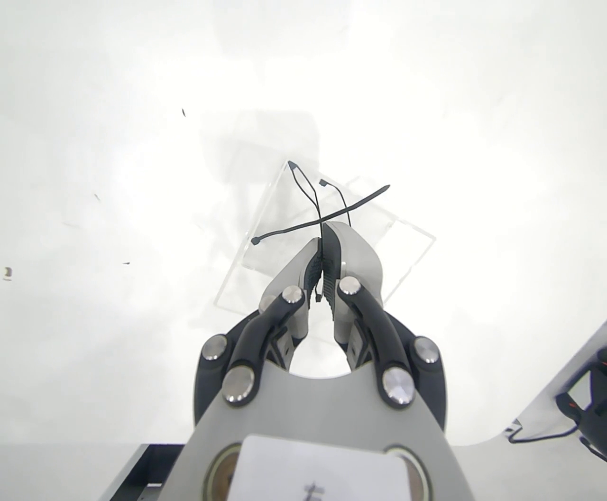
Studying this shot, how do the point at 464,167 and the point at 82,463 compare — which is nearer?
the point at 464,167

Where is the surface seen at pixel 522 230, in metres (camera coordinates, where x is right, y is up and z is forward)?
(0.157, 0.003, 0.165)

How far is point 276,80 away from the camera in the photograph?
113 mm

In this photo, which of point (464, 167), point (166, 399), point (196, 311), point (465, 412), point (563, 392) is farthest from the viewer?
point (563, 392)

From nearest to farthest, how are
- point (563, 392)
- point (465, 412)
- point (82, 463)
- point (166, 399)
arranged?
point (166, 399), point (465, 412), point (82, 463), point (563, 392)

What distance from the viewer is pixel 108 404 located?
201mm

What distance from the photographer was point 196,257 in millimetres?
151

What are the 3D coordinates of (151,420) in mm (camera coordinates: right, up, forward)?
(-173, -190, 216)

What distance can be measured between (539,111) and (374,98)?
0.105 m

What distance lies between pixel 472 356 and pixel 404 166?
218mm

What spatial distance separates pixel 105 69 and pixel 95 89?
0.012 meters

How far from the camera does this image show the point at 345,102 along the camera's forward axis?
0.120 m

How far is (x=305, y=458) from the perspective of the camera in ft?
0.143

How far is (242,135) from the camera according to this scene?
0.122 metres

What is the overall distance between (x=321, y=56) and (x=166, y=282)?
0.178 metres

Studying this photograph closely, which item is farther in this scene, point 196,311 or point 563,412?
point 563,412

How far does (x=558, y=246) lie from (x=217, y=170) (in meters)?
0.268

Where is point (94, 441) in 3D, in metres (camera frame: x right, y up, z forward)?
(-0.241, -0.220, 0.221)

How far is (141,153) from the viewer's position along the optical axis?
12.2 cm

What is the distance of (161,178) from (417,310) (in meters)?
0.219

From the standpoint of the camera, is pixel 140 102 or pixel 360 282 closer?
pixel 360 282

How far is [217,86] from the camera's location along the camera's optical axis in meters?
0.112

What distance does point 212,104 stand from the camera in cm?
11.5
